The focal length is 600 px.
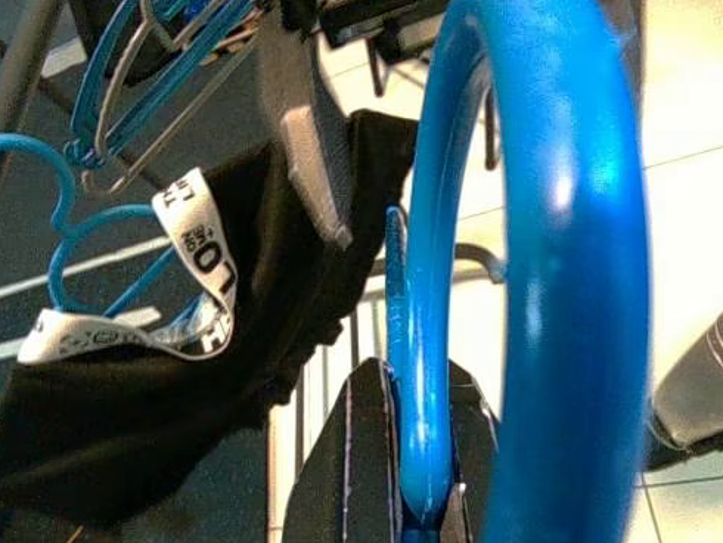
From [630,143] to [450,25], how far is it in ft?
0.081

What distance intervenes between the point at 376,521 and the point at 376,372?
0.028 meters

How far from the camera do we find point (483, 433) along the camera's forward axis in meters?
0.079

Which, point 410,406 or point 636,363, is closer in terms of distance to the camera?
point 636,363

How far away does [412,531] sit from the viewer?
73mm

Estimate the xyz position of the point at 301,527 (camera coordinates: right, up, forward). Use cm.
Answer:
(-0.7, -3.1, 7.1)

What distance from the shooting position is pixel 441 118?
77mm

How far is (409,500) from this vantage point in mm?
74

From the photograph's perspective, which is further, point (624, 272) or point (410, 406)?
point (410, 406)

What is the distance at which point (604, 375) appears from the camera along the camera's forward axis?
5.7cm

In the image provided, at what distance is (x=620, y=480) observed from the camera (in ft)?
0.191

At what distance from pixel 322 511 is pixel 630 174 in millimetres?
50

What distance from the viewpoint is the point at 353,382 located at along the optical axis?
90mm

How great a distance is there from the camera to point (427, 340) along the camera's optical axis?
87 millimetres

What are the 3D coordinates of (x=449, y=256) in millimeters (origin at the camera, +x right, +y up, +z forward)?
(13, 2, 87)

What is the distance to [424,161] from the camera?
0.084 meters

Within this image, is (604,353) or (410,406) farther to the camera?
(410,406)

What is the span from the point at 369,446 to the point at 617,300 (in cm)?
3.7

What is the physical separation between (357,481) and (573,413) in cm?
2.9

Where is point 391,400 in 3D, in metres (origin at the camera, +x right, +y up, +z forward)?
(0.004, -0.019, 0.087)
